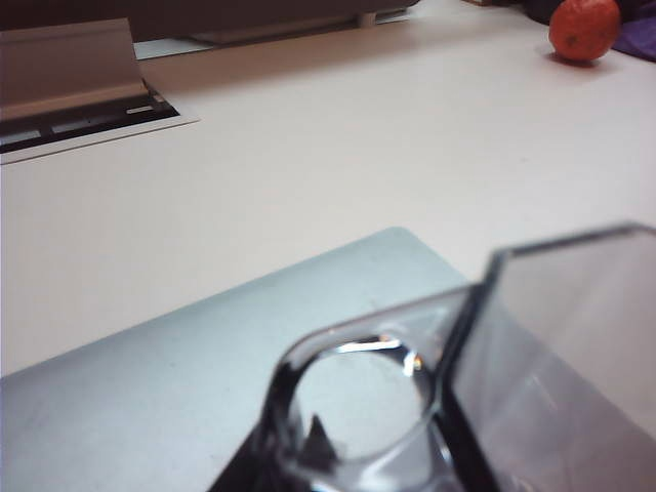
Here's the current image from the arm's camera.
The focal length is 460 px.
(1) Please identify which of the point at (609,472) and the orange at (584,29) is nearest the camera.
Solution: point at (609,472)
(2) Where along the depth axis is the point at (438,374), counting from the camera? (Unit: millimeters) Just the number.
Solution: 186
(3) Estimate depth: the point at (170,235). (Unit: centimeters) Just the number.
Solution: 27.8
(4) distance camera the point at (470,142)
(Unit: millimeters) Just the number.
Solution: 392
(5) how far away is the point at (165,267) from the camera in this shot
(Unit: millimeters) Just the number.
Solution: 257
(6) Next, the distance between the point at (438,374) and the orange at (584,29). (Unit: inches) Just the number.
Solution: 20.5
